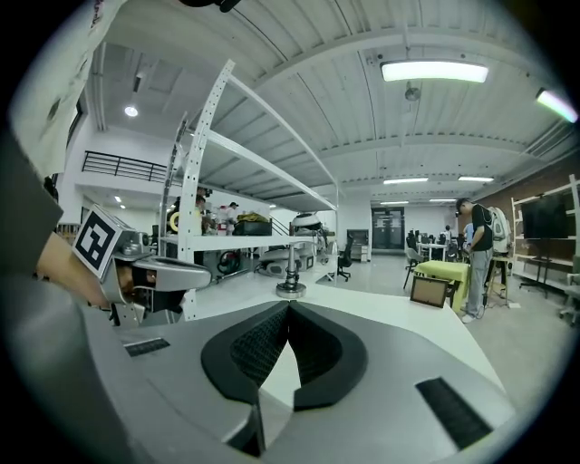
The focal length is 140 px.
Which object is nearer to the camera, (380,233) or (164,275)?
(164,275)

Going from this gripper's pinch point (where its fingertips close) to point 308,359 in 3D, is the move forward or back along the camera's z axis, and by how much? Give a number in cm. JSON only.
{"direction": "back", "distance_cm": 3.7}

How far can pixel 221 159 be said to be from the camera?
2.123ft

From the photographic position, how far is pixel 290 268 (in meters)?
0.625

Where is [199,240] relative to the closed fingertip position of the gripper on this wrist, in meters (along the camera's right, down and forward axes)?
(-0.301, -0.024, 0.315)

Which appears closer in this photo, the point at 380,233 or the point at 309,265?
the point at 309,265

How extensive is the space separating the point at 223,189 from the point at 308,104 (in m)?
1.768

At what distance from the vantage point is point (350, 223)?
14.980 ft

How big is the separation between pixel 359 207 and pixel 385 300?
15.102 feet

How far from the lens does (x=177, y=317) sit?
2.287 feet

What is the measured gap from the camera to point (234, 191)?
1.174 metres

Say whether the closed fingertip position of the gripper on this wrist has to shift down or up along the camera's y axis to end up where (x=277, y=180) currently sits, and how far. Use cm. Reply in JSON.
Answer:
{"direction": "up", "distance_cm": 43.1}

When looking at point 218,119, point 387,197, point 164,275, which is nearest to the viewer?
point 164,275

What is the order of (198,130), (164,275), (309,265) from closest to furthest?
(164,275)
(198,130)
(309,265)

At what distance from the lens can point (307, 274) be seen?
4.656 ft

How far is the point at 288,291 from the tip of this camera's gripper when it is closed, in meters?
0.530

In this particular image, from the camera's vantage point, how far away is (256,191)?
4.011ft

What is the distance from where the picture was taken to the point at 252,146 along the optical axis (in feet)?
3.686

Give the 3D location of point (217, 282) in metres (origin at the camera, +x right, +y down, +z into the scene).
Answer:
(-0.537, 0.378, 0.927)

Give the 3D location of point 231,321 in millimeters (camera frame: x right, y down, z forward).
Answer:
(-33, 51, 67)

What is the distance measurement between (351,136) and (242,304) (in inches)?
117.90

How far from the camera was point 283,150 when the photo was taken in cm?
120.9

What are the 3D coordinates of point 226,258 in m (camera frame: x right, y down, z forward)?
(-1.107, 0.467, 2.244)

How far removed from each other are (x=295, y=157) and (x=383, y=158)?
8.933 ft

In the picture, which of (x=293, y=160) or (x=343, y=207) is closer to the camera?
(x=293, y=160)

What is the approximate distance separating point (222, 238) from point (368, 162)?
3811mm

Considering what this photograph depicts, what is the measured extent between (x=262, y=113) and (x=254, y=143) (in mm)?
365
